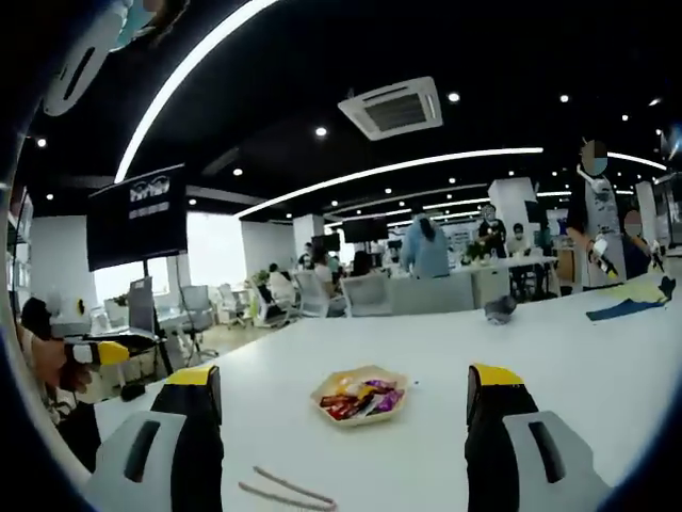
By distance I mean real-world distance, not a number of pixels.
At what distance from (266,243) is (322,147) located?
3.757 metres

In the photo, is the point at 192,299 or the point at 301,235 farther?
the point at 301,235

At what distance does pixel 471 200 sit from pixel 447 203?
2.426 ft

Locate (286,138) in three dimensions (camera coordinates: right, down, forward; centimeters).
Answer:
(-82.8, -176.3, 273.9)

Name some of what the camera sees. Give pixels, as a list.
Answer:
- dark hanging screen (136, 217)

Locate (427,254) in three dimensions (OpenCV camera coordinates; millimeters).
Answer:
(758, -86, 1973)

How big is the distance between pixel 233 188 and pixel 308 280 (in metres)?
2.950

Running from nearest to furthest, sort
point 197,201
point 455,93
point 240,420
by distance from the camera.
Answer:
point 240,420 → point 455,93 → point 197,201

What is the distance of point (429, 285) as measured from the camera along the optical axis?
112.8 centimetres

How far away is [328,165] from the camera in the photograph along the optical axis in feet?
12.532

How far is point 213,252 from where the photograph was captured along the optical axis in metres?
4.773

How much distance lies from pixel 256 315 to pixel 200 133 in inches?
124.10

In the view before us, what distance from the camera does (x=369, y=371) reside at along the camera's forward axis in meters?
0.509

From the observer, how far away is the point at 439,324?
82.6 cm

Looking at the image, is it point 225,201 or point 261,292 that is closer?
point 261,292

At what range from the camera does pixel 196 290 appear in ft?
8.382

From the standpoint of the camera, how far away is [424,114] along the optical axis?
1910 millimetres

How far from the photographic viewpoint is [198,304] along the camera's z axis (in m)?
2.479
